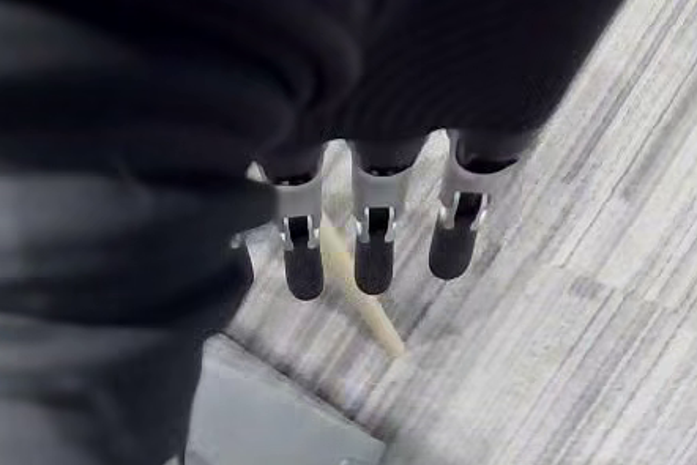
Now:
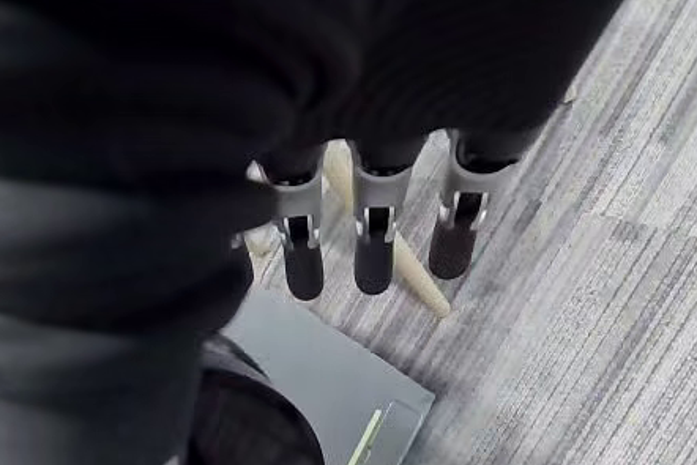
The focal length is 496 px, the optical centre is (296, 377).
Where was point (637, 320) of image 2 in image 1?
[592, 381]
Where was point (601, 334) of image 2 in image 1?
[555, 392]
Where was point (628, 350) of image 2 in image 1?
[580, 412]
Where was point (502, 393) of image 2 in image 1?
[453, 444]
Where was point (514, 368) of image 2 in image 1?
[467, 419]
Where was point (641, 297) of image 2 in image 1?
[595, 357]
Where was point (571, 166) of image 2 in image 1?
[533, 211]
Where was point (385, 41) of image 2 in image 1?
on the gripper
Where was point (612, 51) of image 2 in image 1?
[580, 93]
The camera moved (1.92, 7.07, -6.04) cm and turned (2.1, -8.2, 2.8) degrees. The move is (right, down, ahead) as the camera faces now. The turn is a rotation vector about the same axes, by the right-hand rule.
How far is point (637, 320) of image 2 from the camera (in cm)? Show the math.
Match in image 1: (592, 381)
Lens distortion: small
With the camera's turn undone = (592, 381) rotated by (-2.1, 8.2, -2.8) degrees = (698, 383)
Parallax in y = 383 - 320 = 63 px
Pixels from centre = 383 - 377 = 6 px
Depth = (focal length * move down - pixels from centre * move ahead) / parallax = (496 * 7.07 - 6 * (-6.04)) / 63 = (3506.72 - (-36.24)) / 63 = 3542.96 / 63 = 56.2 cm
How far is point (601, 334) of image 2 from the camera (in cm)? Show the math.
Match in image 1: (555, 392)
Lens distortion: small
With the camera's turn undone = (555, 392) rotated by (-2.1, 8.2, -2.8) degrees = (655, 397)
Parallax in y = 397 - 334 = 63 px
Pixels from centre = 397 - 377 = 20 px
Depth = (focal length * move down - pixels from centre * move ahead) / parallax = (496 * 7.07 - 20 * (-6.04)) / 63 = (3506.72 - (-120.8)) / 63 = 3627.52 / 63 = 57.6 cm
